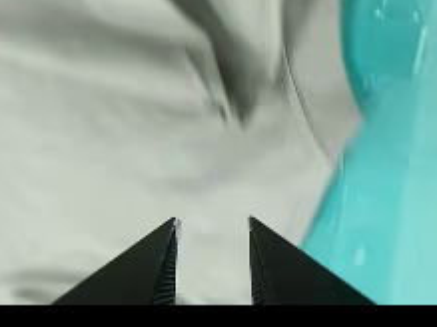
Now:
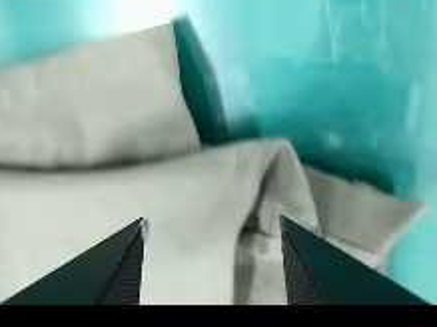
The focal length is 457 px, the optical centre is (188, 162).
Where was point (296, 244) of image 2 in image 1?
on the gripper
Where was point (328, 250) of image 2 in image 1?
on the gripper
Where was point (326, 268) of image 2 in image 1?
on the gripper
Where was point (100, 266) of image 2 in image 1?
on the gripper
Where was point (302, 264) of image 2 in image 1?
on the gripper
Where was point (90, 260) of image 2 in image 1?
on the gripper
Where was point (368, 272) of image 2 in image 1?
on the gripper
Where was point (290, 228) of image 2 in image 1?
on the gripper
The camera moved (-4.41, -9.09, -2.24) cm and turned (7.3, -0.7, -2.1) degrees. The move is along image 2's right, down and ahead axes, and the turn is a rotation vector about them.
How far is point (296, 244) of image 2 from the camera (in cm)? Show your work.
Same point in image 1: it moves with the camera, so can't triangulate
Depth ≈ 14.1 cm
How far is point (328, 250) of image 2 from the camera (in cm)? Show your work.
Same point in image 1: it moves with the camera, so can't triangulate
Depth ≈ 13.3 cm
